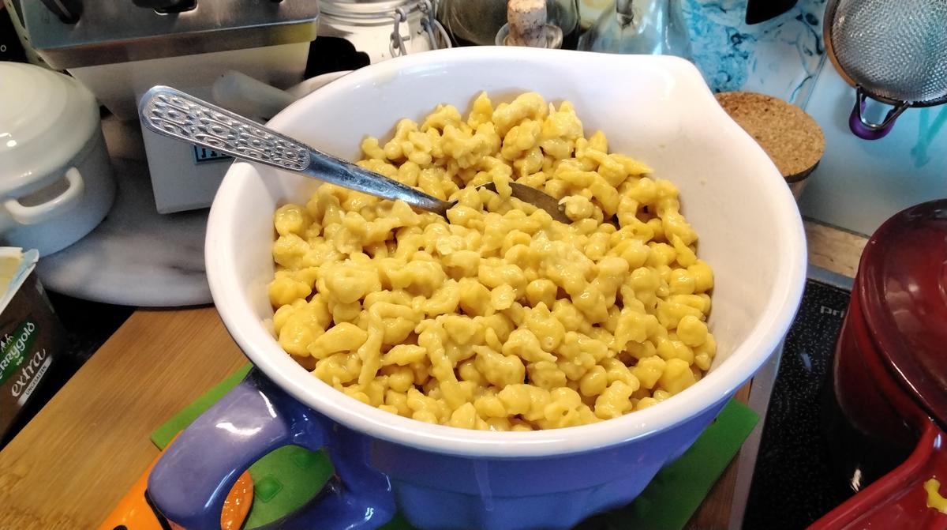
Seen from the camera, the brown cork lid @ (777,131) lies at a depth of 62.4 centimeters.
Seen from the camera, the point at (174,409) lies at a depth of 48.0 centimeters.
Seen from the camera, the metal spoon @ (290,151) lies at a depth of 39.8 centimeters.
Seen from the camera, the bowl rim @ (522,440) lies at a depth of 31.7 centimeters.
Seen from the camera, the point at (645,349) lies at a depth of 40.2 centimeters.
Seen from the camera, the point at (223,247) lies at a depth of 37.3 centimeters.
